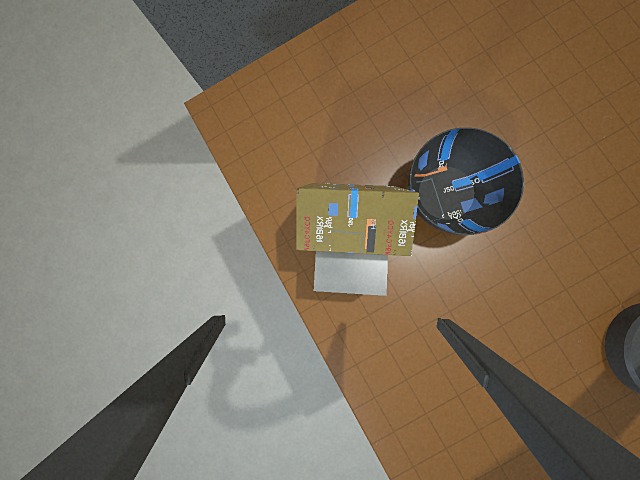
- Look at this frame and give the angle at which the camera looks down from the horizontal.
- 84 deg.
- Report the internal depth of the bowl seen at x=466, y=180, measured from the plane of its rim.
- 4.2 centimetres.
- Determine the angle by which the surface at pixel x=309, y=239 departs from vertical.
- 71 deg.
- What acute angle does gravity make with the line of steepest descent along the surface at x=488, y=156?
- 23 deg.
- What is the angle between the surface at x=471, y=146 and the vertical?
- 23 deg.
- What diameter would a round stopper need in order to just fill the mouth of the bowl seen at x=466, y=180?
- 9.5 centimetres.
